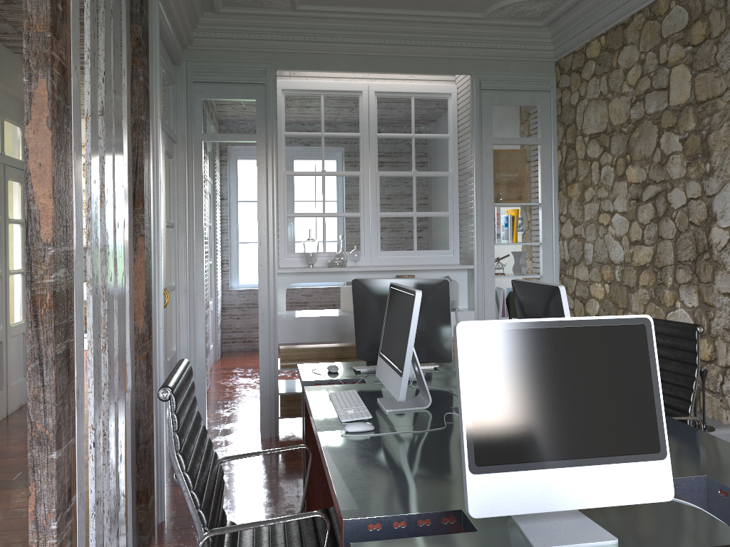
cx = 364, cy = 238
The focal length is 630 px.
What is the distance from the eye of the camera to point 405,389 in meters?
2.31

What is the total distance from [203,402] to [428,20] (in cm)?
317

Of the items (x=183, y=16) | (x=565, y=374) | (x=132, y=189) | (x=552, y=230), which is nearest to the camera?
(x=565, y=374)

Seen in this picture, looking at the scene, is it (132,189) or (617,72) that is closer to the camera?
(132,189)

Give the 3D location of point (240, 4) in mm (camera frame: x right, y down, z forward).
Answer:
(-833, -1567, 4229)

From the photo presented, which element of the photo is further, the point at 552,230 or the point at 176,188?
the point at 552,230

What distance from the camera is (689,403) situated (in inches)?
104

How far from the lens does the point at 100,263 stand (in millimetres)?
2319

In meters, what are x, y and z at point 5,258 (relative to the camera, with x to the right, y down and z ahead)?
(-2.97, 0.17, 5.21)

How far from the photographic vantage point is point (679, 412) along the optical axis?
2.67 meters

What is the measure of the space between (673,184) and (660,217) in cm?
22

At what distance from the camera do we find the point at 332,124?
16.4 ft

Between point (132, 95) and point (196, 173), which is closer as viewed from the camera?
point (132, 95)

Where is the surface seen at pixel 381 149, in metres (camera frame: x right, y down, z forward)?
(0.13, -0.72, 5.07)

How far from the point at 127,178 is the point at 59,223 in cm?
112

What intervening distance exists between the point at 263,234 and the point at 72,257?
278 centimetres

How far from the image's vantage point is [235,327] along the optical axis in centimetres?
821

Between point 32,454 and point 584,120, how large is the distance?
13.2 ft

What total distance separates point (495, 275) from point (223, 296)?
14.0 ft

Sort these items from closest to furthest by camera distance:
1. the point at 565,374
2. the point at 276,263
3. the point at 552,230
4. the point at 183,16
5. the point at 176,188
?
the point at 565,374 < the point at 183,16 < the point at 176,188 < the point at 276,263 < the point at 552,230

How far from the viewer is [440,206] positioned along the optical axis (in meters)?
5.14

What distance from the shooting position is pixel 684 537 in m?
1.40

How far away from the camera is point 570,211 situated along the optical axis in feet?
15.5
